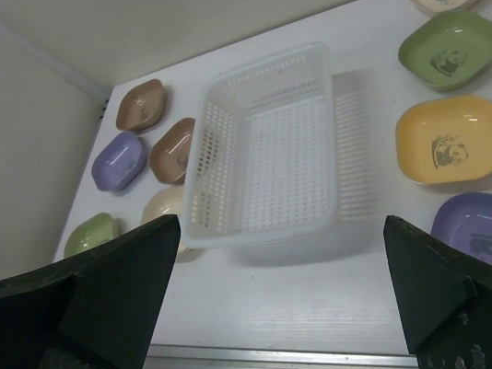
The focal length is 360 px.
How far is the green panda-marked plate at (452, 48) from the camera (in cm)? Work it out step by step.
Physical span ≈ 13.7 cm
Edges: (421, 78), (482, 17)
Span in pixels = √((482 − 421)² + (78 − 17)²) = 86 px
Depth = focal length × physical span / span in pixels = 360 × 13.7 / 86 = 57.3 cm
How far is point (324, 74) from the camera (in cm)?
59.4
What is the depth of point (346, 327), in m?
0.504
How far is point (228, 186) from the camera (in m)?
0.682
